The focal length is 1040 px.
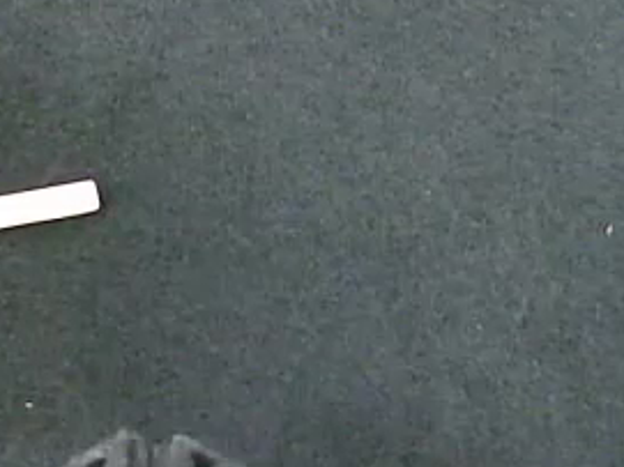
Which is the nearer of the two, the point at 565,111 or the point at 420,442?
the point at 420,442

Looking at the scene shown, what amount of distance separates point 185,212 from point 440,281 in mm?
49

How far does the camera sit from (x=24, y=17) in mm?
205

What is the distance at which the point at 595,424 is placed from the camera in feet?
0.62

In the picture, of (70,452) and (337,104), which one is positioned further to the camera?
(337,104)

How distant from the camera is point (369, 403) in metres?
0.18

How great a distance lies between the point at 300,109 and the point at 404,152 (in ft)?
0.07

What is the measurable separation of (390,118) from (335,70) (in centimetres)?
1.5

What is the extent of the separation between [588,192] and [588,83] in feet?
0.08

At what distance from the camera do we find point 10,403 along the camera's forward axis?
0.17m

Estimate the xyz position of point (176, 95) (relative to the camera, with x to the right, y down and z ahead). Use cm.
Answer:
(-2.6, -2.7, 20.4)

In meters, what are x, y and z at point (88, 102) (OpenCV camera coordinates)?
(-0.042, -0.025, 0.199)

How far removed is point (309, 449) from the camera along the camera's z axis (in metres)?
0.18

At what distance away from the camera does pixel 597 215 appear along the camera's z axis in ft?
0.68

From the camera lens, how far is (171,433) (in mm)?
173

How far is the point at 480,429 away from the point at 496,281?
0.03 m

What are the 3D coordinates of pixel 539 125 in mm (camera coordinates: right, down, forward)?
(45, -21, 215)

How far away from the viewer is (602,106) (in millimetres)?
220

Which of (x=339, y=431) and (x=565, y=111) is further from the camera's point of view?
(x=565, y=111)

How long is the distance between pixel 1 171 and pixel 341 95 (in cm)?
6.8

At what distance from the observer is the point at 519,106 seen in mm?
216
